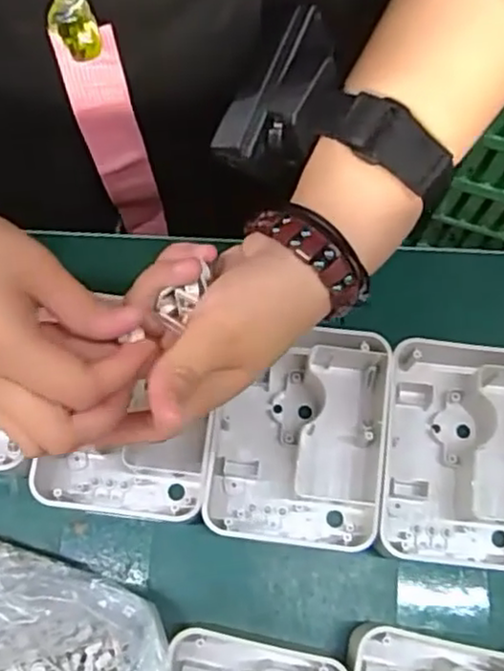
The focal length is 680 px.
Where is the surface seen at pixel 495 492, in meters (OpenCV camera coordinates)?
(0.149, 0.096, 0.410)

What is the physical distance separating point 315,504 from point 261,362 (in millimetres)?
145

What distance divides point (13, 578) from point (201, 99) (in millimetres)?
269

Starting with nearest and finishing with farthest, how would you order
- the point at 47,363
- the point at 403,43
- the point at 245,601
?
1. the point at 47,363
2. the point at 403,43
3. the point at 245,601

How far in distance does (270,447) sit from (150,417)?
0.396 ft

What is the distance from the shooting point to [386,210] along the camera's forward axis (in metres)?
0.296

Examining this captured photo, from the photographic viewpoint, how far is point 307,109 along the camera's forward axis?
305 millimetres

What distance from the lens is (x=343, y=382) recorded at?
42.9 cm

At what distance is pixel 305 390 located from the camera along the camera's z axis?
423mm

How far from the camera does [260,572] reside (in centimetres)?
39.9

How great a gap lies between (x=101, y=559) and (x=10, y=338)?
7.33 inches

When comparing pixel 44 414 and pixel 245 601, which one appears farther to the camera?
pixel 245 601

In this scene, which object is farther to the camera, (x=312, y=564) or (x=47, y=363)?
(x=312, y=564)

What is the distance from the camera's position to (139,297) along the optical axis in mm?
294

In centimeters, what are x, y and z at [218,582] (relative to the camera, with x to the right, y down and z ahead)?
(-2.0, 14.8, 39.5)

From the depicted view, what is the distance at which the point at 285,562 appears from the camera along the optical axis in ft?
1.311

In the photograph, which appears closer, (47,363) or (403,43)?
(47,363)

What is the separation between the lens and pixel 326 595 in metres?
0.390

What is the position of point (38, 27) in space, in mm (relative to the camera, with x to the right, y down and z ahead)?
(-102, -146, 345)

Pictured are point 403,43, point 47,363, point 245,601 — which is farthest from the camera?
point 245,601

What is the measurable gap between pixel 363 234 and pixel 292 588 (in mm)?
218

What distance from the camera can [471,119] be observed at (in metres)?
0.309

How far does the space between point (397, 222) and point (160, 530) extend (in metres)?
0.229
